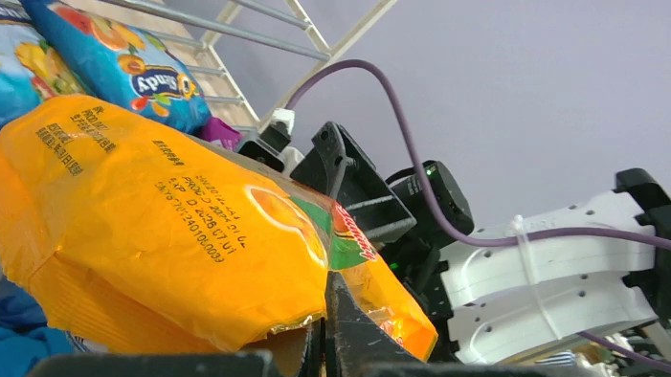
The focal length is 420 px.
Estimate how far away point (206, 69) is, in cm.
67.5
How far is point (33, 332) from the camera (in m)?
0.283
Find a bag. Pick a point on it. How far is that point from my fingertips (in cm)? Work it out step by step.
Where the fingertips would meet: at (325, 283), depth ≈ 14.9 cm
Bag: at (137, 77), depth ≈ 42.0 cm
Ahead = object depth − fingertip depth = 42.0 − 14.9 = 27.1 cm
Right of the fingertips ≈ -19.3 cm
Down from the fingertips ≈ -17.5 cm
Straight-line distance = √(ahead² + right² + down²) = √(27.1² + (-19.3)² + (-17.5)²) = 37.6 cm
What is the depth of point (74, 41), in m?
0.384
